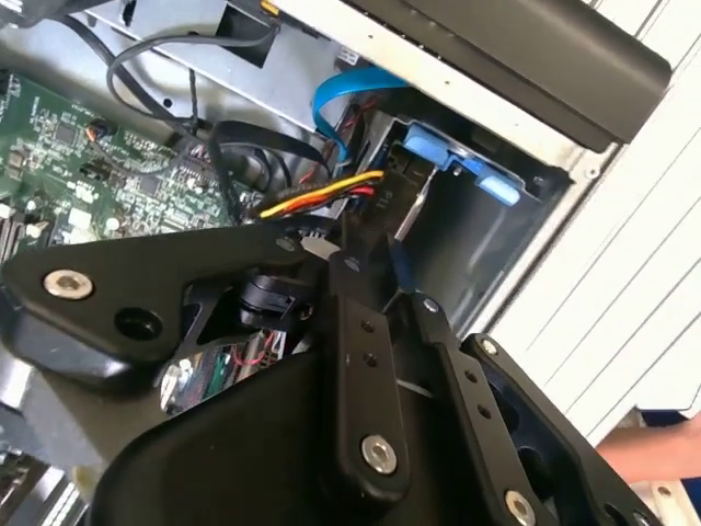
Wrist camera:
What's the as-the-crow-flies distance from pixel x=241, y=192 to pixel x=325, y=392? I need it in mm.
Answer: 243 millimeters.
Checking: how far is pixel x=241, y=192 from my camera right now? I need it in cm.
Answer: 29.9 centimeters.
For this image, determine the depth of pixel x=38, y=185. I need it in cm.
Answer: 29.2 centimeters.
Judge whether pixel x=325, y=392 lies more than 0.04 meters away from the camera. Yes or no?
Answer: Yes.
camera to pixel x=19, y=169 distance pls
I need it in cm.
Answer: 28.7 centimeters.
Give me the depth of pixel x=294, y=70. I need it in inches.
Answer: 7.7 inches.
